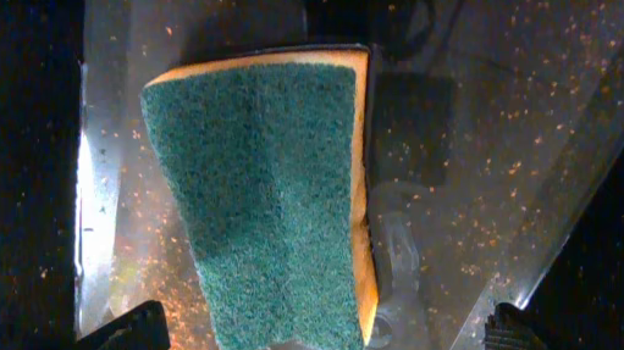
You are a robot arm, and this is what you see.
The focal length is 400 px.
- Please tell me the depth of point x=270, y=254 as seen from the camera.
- Approximately 11.5cm.
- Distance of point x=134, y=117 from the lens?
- It's roughly 13.2cm from the lens.
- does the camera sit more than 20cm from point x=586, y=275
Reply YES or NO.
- NO
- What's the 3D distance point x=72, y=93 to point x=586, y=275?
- Just about 17.4cm.
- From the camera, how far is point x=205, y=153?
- Point x=205, y=153 sits about 10.3cm away.
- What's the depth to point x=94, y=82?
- Point x=94, y=82 sits about 12.8cm away.
